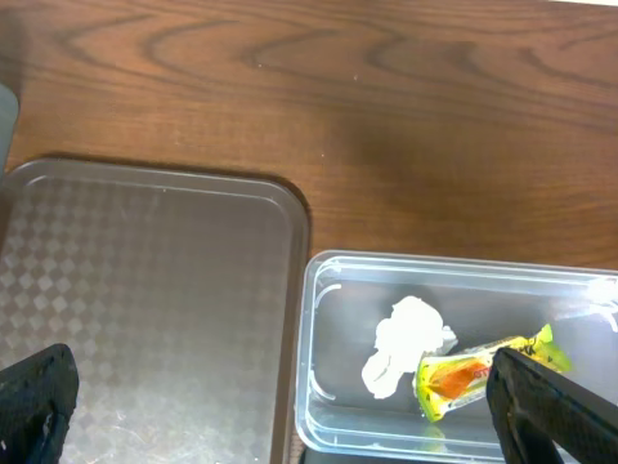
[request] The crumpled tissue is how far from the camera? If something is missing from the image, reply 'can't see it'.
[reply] 359 mm
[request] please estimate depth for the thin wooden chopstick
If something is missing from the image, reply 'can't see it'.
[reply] can't see it
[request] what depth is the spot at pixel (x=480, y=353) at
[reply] 362 mm
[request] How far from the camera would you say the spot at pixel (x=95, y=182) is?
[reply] 398 mm
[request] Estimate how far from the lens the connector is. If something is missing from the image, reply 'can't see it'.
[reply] can't see it
